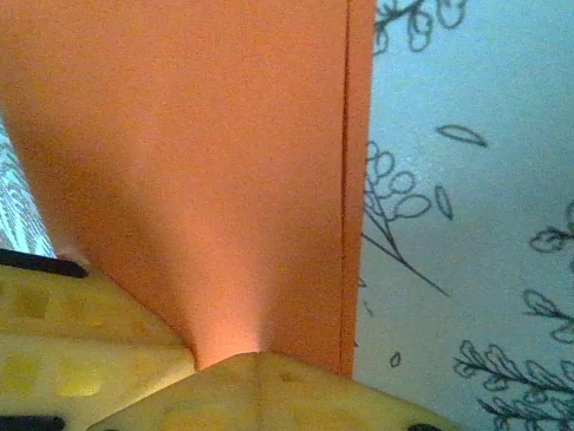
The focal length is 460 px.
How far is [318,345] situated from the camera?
79 mm

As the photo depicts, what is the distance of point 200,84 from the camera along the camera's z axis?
0.069 m

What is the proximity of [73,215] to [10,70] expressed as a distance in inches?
1.65

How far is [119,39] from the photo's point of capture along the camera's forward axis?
0.076 meters

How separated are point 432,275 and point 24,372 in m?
0.084

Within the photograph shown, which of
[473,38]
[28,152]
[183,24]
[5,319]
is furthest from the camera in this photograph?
[28,152]

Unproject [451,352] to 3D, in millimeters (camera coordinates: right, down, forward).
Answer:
(21, 17, 60)

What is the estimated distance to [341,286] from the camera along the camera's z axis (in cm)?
6.9

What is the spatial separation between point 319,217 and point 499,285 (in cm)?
2.4

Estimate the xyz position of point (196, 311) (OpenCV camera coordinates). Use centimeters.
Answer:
(-2.0, 2.1, 10.4)

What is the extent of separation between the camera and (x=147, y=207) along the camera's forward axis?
9.7 centimetres

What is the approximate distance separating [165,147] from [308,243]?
33mm

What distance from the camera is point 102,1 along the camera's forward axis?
0.246 feet

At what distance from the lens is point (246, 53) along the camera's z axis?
6.0cm

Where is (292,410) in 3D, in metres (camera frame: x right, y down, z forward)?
(0.001, 0.029, 0.069)

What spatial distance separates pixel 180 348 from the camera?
11.5cm

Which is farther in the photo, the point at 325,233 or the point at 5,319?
the point at 5,319

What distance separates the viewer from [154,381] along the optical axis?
104 millimetres

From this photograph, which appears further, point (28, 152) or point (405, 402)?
point (28, 152)

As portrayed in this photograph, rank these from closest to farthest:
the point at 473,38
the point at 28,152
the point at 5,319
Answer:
the point at 473,38 < the point at 5,319 < the point at 28,152

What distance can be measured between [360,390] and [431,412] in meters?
0.011
